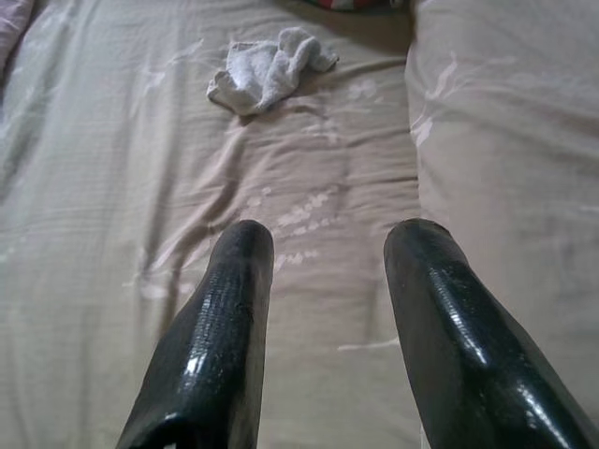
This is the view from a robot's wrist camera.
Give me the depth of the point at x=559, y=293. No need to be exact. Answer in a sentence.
The range from the camera to the point at x=559, y=293 is 242 millimetres.
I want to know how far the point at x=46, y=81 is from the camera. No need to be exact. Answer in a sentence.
The point at x=46, y=81 is at a depth of 633 millimetres.
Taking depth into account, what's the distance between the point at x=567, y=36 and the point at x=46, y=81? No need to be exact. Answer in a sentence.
The direct distance between the point at x=567, y=36 and the point at x=46, y=81 works out to 743 millimetres.
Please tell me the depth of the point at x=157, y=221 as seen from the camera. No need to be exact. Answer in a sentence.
Judging by eye, the point at x=157, y=221 is 455 millimetres from the camera.
